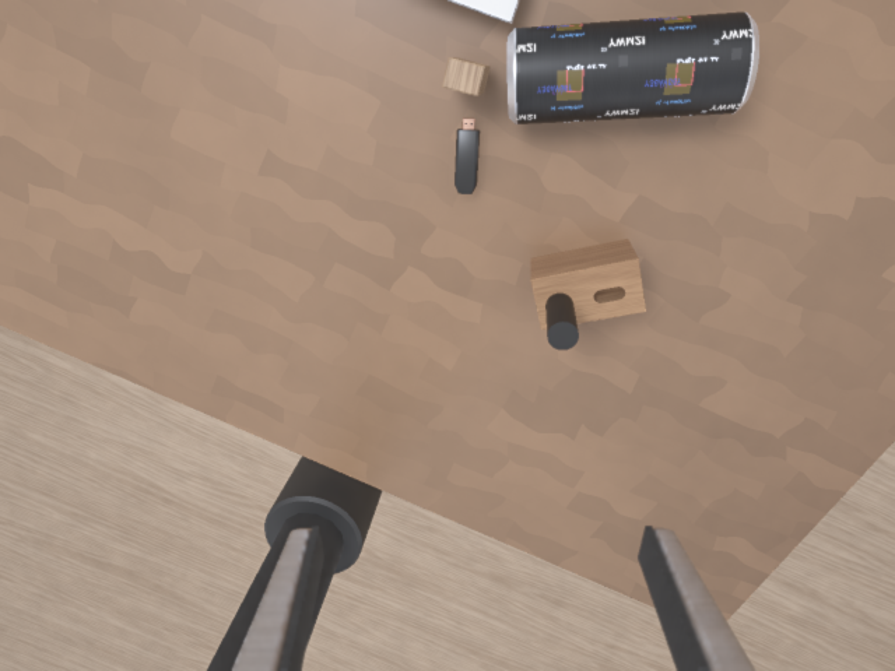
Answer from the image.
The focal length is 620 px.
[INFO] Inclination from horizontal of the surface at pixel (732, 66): 1 degree
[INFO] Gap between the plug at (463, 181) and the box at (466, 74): 1.6cm
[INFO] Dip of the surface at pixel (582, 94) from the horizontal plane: 23 degrees
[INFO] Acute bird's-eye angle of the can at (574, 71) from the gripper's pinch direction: 4 degrees
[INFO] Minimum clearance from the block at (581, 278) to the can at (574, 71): 8.1cm
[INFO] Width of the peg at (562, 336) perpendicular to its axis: 1.8cm
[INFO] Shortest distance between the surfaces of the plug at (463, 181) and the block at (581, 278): 6.2cm
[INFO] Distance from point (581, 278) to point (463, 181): 10.3cm
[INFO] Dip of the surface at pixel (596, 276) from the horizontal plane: 1 degree
